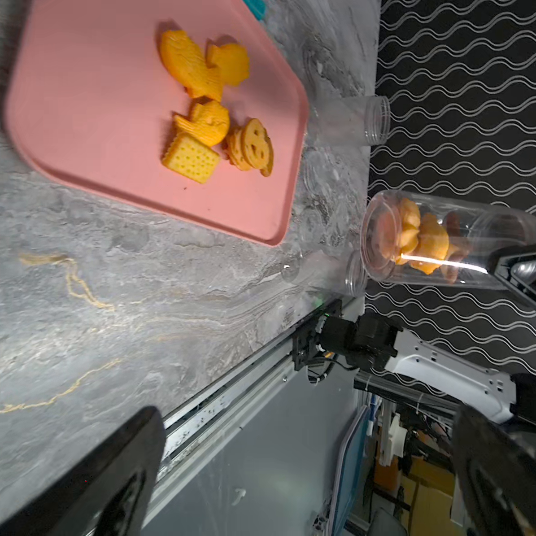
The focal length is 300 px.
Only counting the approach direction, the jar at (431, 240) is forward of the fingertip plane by 0.14 metres.
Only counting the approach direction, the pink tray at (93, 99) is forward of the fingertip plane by 0.17 metres.
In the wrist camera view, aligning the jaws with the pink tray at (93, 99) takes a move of 0.15 metres left and 0.08 metres up.
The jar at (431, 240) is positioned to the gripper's right.
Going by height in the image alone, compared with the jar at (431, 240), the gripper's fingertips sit lower.
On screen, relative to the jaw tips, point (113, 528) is lower.
